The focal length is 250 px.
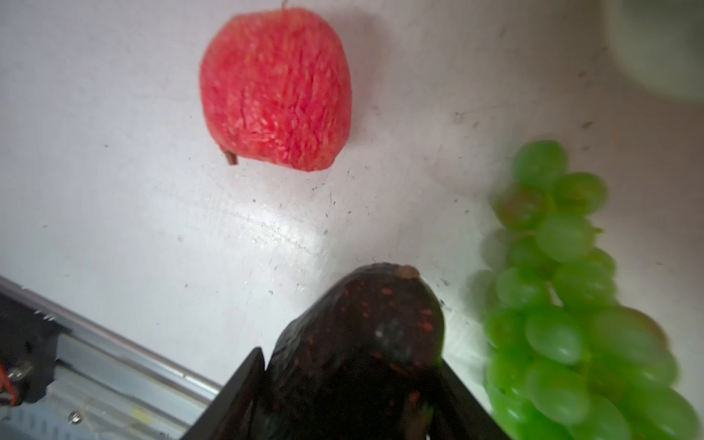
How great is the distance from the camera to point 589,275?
0.306 ft

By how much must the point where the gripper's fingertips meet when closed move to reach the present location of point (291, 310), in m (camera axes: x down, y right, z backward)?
(0.002, -0.028, -0.057)

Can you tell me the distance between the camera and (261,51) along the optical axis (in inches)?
2.80

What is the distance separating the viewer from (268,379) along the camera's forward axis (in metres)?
0.074

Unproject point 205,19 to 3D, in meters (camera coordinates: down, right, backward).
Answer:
(-0.092, -0.066, -0.121)

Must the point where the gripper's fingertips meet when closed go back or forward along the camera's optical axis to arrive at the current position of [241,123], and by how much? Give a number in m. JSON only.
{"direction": "back", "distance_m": 0.018}

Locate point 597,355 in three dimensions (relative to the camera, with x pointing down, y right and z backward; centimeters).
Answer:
(4.6, 9.4, -8.9)

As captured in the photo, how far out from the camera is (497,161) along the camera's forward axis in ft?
0.386

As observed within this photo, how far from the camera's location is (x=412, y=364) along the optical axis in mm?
65

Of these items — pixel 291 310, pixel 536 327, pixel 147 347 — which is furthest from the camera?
pixel 147 347

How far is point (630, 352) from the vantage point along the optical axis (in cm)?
8.2

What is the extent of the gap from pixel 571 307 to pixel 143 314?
0.237 m

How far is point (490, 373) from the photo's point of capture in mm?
116

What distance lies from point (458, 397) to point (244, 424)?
54mm

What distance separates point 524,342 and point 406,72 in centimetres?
12.3

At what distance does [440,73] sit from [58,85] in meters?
0.207

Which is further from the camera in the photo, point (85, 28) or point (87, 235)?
point (87, 235)

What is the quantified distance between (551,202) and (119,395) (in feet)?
0.996

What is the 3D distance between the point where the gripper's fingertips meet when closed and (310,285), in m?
0.056

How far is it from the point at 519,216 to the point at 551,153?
26mm

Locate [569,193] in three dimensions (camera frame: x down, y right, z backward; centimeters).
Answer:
(-1.0, 9.7, -10.3)

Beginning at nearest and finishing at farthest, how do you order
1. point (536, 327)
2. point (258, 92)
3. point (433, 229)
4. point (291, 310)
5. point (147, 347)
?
point (258, 92)
point (536, 327)
point (433, 229)
point (291, 310)
point (147, 347)

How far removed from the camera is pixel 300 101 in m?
0.075

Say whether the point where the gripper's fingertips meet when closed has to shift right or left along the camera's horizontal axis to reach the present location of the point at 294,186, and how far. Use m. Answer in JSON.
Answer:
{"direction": "left", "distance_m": 0.023}

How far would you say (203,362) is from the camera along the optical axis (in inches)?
6.72

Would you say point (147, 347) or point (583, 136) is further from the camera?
point (147, 347)
